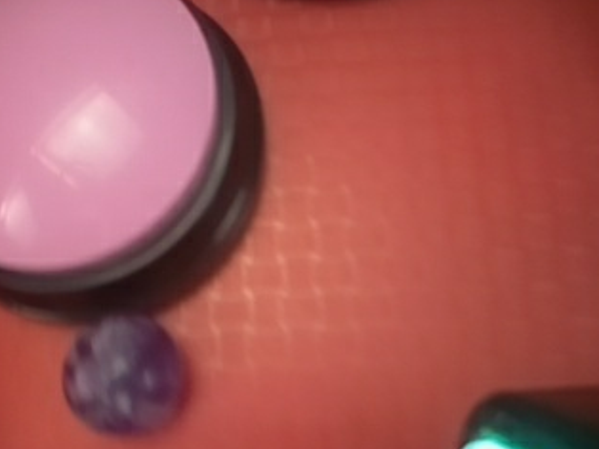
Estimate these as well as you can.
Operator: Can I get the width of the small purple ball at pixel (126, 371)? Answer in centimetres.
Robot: 2.6 centimetres
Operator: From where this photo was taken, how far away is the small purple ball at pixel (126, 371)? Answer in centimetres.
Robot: 12.8 centimetres
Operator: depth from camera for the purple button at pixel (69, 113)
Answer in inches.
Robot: 5.0 inches
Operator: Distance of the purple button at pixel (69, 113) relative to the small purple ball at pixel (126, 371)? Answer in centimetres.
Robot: 5.4 centimetres
